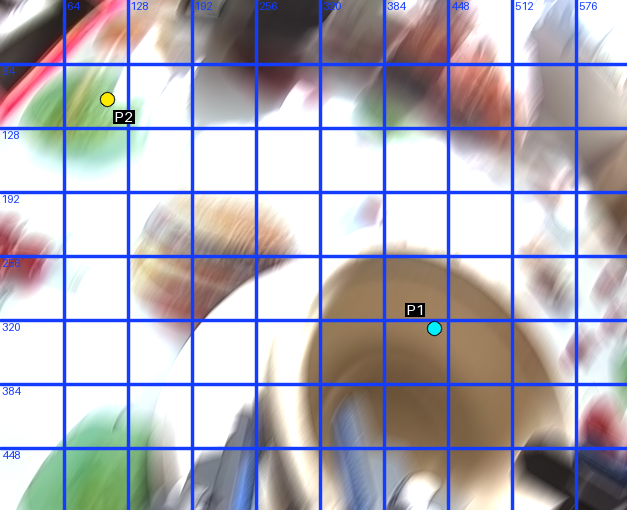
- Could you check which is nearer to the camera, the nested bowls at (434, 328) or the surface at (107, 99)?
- Should be the nested bowls at (434, 328).
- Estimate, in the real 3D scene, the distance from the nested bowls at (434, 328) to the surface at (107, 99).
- They're about 23.9 centimetres apart.
